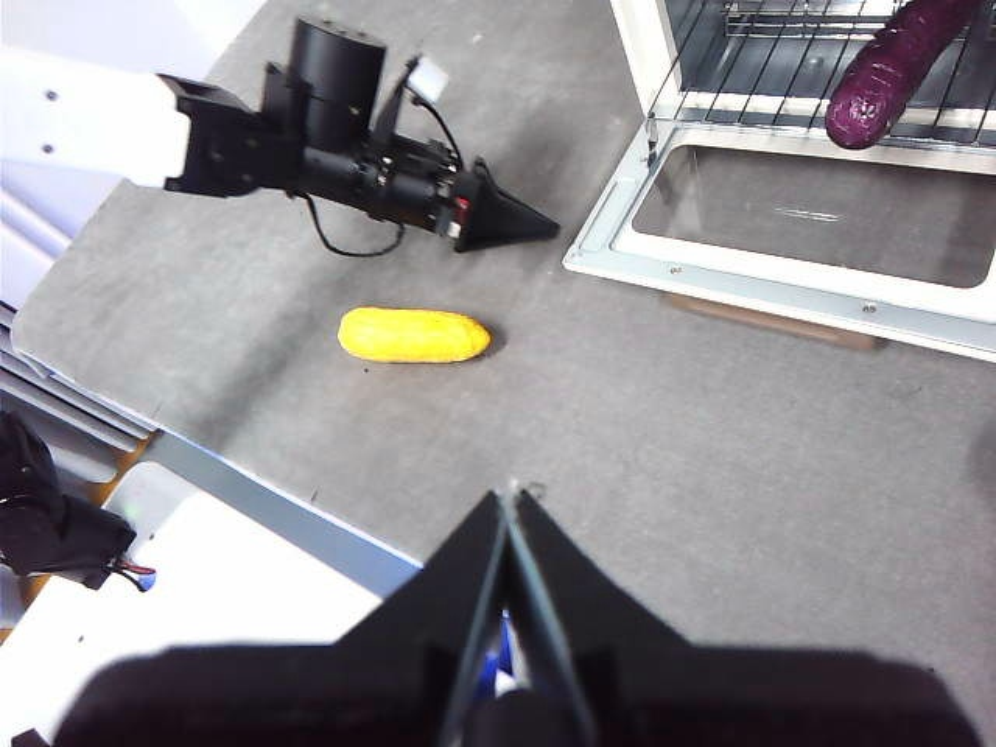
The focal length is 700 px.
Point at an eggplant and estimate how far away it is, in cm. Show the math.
Pixel: (890, 73)
Endpoints: (868, 42), (922, 82)
Size in pixels = sqrt((922 - 868)^2 + (82 - 42)^2) = 67 px
Physical size ≈ 3.7 cm
Distance = focal length * physical size / size in pixels = 700 * 3.7 / 67 = 38.7 cm
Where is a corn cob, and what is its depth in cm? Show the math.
Pixel: (413, 333)
Endpoints: (415, 308), (415, 363)
Size in pixels = 363 - 308 = 55 px
Physical size ≈ 4.3 cm
Distance = focal length * physical size / size in pixels = 700 * 4.3 / 55 = 54.7 cm
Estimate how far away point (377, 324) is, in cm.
54.8
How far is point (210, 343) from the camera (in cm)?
67.5
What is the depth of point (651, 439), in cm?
46.9
